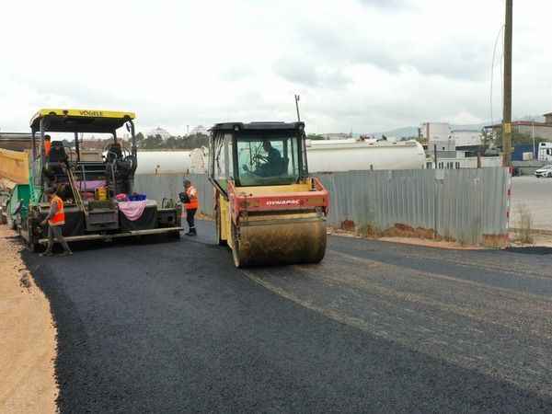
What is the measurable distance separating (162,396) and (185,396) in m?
0.18

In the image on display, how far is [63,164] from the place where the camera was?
37.7ft

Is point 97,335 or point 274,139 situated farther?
point 274,139

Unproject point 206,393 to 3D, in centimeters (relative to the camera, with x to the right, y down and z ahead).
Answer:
(-52, 139, 408)

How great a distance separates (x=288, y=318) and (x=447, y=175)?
23.6 feet

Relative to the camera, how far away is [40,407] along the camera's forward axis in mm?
3971

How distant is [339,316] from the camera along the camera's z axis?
19.2ft

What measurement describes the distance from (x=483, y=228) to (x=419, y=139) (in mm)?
39408

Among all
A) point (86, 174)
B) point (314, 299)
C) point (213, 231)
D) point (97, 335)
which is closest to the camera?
point (97, 335)

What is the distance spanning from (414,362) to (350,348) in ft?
2.01

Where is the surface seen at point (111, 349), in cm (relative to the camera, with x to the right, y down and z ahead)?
(-154, 133, 512)

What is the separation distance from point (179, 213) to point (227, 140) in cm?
392

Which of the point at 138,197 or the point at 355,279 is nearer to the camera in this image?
the point at 355,279

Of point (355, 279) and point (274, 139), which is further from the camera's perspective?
point (274, 139)

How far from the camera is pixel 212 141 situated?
10025 mm

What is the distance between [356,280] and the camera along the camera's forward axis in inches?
300

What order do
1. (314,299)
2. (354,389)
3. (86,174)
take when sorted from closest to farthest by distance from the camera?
(354,389) < (314,299) < (86,174)

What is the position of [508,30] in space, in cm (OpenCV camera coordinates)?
(551, -418, 1287)

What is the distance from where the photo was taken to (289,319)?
19.2 feet

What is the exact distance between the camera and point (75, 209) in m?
11.2

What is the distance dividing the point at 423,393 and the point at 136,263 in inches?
265

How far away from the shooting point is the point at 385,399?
3.86 metres

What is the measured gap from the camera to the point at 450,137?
163 ft
